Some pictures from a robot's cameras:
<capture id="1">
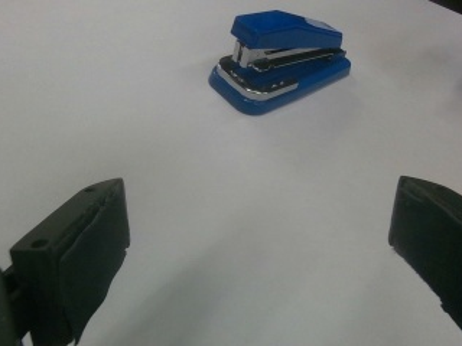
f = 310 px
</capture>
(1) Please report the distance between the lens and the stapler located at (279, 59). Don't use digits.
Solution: twenty-four centimetres
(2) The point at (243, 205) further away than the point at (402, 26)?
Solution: no
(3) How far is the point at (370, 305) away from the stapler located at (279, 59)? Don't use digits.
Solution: seventeen centimetres
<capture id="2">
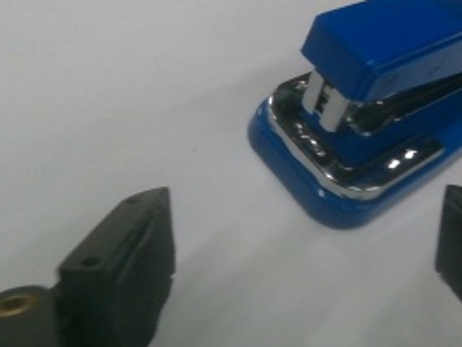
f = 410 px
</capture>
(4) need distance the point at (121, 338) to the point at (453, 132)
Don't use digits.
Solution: fourteen centimetres
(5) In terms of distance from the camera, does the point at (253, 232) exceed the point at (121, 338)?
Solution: yes
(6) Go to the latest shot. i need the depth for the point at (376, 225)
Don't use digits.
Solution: fourteen centimetres
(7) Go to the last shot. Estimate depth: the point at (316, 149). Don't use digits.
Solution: thirteen centimetres
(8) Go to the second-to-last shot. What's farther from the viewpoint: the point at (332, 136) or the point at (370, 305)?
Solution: the point at (332, 136)
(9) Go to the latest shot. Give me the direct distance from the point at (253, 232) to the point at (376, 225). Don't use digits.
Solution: four centimetres
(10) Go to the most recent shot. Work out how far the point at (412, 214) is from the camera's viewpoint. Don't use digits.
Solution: fourteen centimetres
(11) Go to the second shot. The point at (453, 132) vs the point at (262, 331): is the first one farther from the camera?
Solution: yes
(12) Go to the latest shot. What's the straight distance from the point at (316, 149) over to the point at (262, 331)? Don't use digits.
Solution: six centimetres
